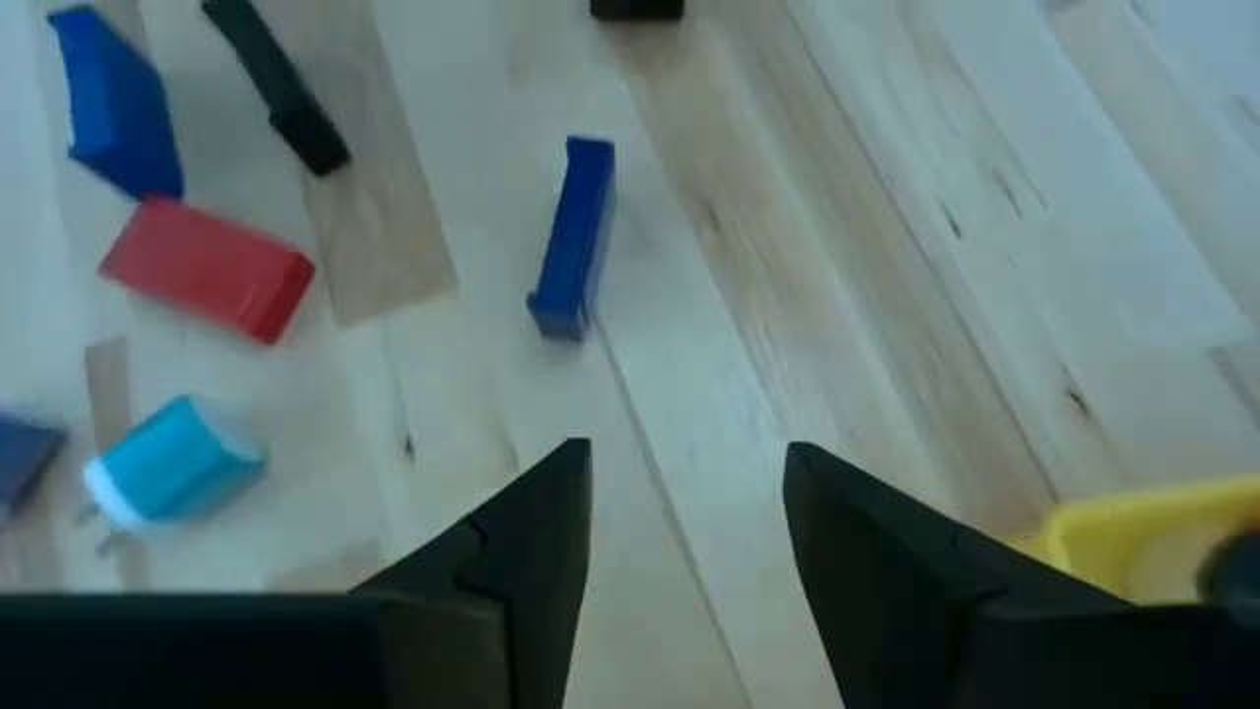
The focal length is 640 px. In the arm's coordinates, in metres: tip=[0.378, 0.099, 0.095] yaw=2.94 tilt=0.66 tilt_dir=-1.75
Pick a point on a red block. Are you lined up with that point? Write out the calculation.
Red block: at (199, 262)
Where the gripper would land, going straight down: (668, 510)
Gap right in the picture ≈ -0.162 m
Gap up in the picture ≈ 0.081 m
Picture right, in the arm's axes = (cos(yaw), sin(yaw)) = (cos(2.94), sin(2.94)) = (-0.980, 0.200)
Picture up, in the arm's axes = (-sin(yaw), cos(yaw)) = (-0.200, -0.980)
Move = gap right * picture right + gap up * picture up = -0.162 * (-0.980, 0.200) + 0.081 * (-0.200, -0.980) = (0.143, -0.112) m
Goal = tip + move = (0.378, 0.099) + (0.143, -0.112) = (0.521, -0.013) m
Distance to move = sqrt(0.143^2 + (-0.112)^2) = 0.182 m
Lined up (within 0.02 m)? 0.182 >= 0.02, so no
